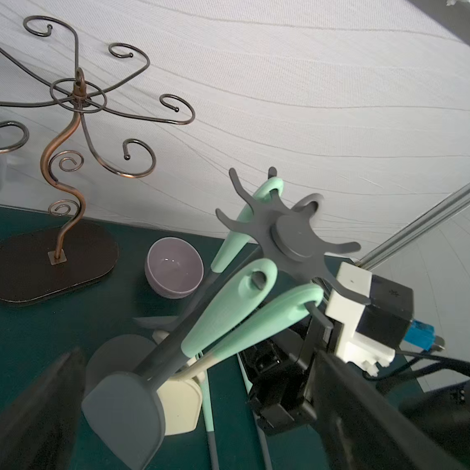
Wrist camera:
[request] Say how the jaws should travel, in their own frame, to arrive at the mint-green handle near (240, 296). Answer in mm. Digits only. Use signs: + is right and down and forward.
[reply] +27, +36, +73
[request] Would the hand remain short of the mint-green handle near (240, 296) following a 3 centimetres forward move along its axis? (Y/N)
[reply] Y.
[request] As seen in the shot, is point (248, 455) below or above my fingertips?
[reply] Below.
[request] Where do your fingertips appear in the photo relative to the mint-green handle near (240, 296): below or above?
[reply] Below.
